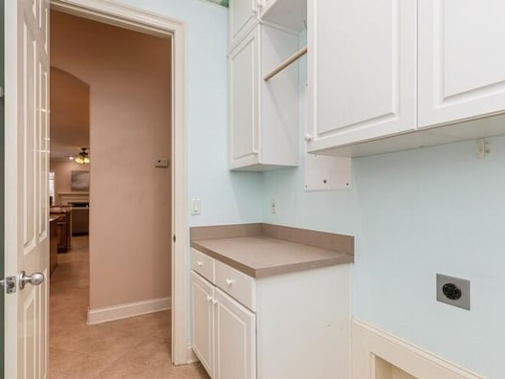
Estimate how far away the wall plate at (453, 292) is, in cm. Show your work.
Edge pixels: (436, 274), (469, 310)
Real size: about 18.8 cm
Size in pixels = sqrt((469 - 436)^2 + (310 - 274)^2) = 49 px
Focal length: about 290 px
Depth = focal length * real size / size in pixels = 290 * 18.8 / 49 = 111.3 cm
